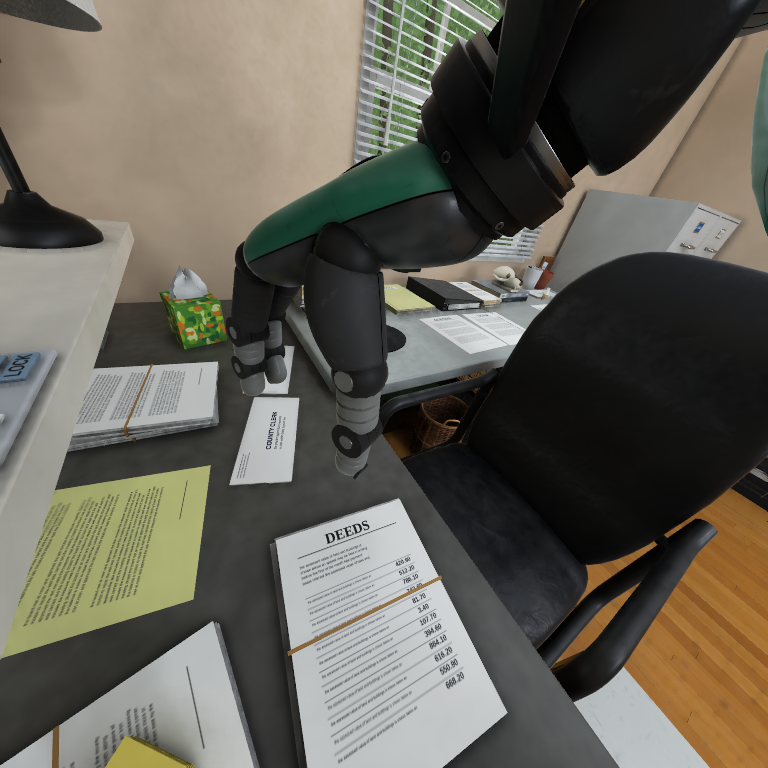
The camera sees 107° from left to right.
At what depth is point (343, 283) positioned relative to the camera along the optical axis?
0.388 feet

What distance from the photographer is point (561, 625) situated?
64.2 centimetres

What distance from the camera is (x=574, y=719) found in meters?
0.34

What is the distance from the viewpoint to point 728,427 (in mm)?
489

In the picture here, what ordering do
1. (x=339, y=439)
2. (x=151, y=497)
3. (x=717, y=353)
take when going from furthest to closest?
(x=717, y=353) → (x=151, y=497) → (x=339, y=439)

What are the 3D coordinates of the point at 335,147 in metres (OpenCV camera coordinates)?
(-0.178, -0.866, 1.038)

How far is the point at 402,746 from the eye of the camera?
0.942ft

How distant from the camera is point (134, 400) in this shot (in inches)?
22.53

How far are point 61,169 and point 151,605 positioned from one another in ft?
3.65

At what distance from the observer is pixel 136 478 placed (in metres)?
0.48

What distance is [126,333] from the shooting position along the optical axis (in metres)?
0.81

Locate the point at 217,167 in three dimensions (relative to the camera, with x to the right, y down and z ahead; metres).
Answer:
(-0.537, -0.698, 0.914)

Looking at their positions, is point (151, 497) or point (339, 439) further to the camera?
point (151, 497)

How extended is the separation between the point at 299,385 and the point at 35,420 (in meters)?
0.53

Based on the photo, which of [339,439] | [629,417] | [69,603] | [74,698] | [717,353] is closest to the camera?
[339,439]

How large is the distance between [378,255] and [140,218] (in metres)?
1.19

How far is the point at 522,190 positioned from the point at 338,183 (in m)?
0.07

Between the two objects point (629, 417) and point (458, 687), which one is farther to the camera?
point (629, 417)

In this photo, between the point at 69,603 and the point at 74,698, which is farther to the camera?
the point at 69,603

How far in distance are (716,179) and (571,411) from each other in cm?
260.1

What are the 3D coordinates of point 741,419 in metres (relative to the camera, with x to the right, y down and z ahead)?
(0.603, 0.060, 0.478)

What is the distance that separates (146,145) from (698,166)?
3214 millimetres

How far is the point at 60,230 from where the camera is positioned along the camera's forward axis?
52.3 centimetres
